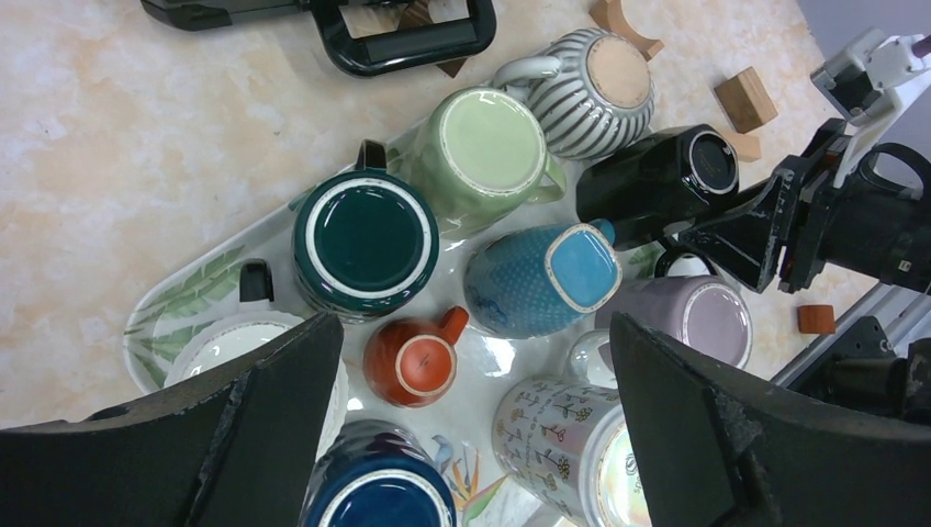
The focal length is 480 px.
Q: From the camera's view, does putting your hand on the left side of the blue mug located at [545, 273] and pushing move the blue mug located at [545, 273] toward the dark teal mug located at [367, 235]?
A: No.
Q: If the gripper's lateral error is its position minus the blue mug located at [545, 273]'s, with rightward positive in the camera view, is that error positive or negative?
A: Negative.
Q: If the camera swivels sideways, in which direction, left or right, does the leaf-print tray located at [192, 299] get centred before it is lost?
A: Left.
